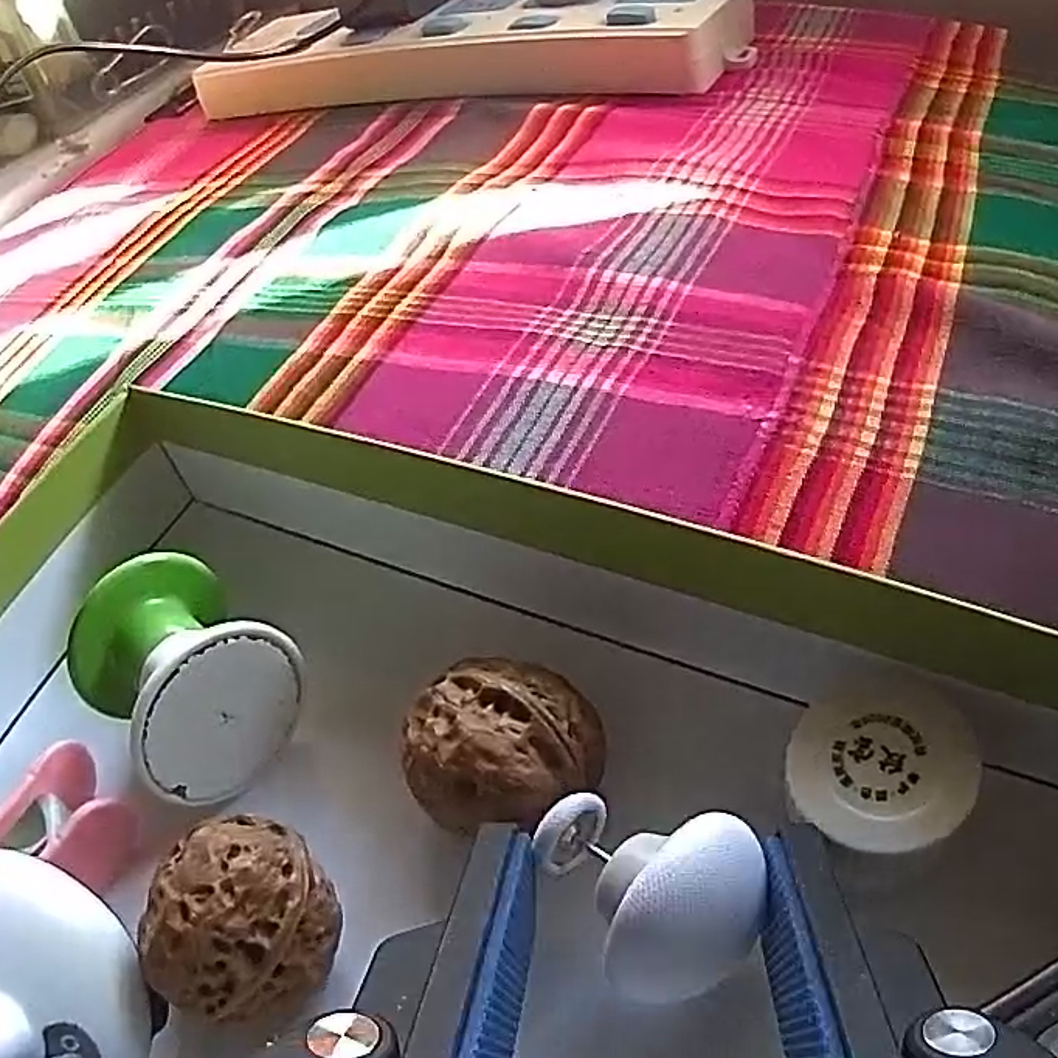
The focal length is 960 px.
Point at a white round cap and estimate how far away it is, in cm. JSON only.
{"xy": [880, 767], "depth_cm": 12.2}
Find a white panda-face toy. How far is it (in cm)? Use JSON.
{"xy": [2, 964], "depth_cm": 10.5}
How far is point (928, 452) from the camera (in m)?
0.183
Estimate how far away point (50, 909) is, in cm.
11.3
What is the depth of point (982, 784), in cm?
13.3
